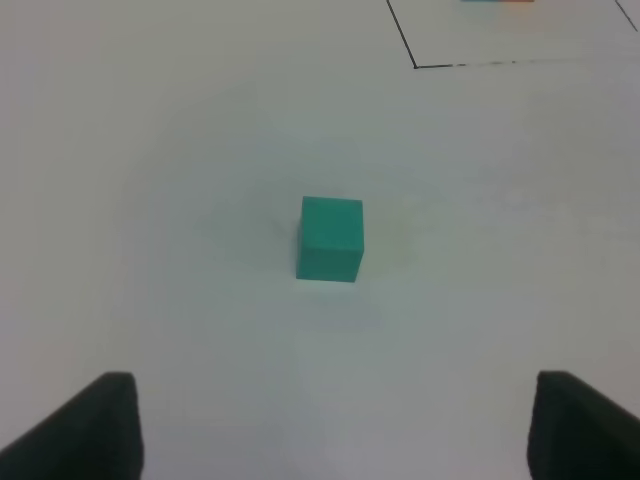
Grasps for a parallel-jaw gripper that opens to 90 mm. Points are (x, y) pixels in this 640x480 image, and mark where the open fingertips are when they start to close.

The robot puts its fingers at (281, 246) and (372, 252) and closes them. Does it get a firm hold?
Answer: Yes

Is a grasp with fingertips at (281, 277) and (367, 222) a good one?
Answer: Yes

